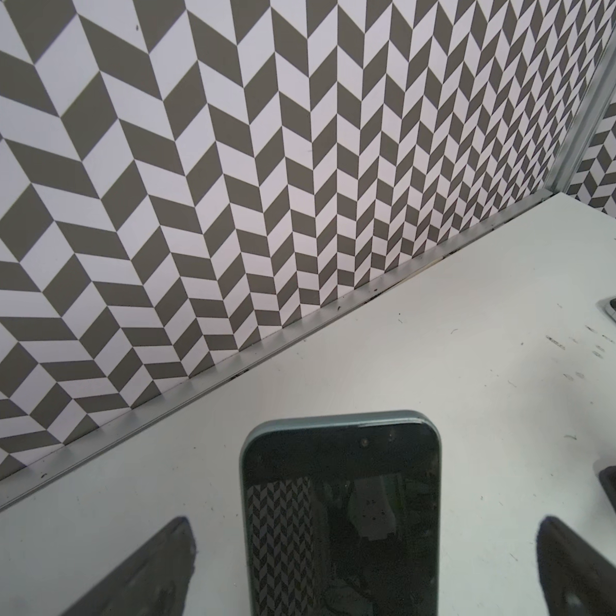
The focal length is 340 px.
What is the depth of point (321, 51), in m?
0.234
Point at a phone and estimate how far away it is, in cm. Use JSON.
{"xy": [341, 512], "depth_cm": 13.3}
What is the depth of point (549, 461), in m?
0.285
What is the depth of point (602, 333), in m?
0.381
